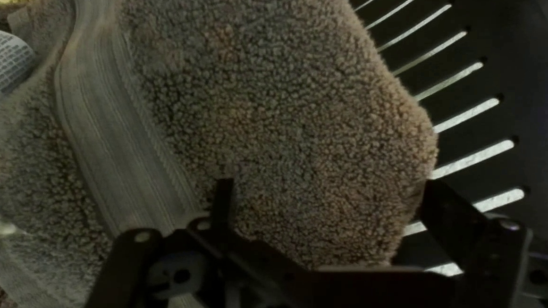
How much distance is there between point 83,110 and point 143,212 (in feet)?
0.173

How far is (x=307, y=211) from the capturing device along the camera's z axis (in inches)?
6.07

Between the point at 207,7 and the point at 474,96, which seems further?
the point at 474,96

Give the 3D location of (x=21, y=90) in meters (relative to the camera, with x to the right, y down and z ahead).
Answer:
(-0.125, -0.032, 0.169)

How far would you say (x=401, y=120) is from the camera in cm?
14.8

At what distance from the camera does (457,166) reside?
0.667ft

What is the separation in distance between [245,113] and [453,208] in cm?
9.1

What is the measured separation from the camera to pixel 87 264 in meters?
0.150

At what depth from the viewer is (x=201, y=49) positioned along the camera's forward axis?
0.483 feet

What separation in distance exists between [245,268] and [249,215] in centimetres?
6.6

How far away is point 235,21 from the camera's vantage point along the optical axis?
0.476ft

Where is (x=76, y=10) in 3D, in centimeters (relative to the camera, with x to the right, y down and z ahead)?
(-11.0, -8.0, 19.0)

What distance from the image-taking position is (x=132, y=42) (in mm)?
151

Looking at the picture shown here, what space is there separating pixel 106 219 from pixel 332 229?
0.325 feet

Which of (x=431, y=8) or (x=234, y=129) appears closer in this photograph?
(x=234, y=129)

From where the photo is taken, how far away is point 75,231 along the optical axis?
149mm

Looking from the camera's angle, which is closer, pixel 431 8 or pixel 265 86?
pixel 265 86

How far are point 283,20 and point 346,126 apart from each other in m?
0.052

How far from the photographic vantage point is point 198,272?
115 mm

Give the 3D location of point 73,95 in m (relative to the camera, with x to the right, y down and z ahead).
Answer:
(-0.090, -0.026, 0.154)

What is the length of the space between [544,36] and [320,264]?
7.37 inches
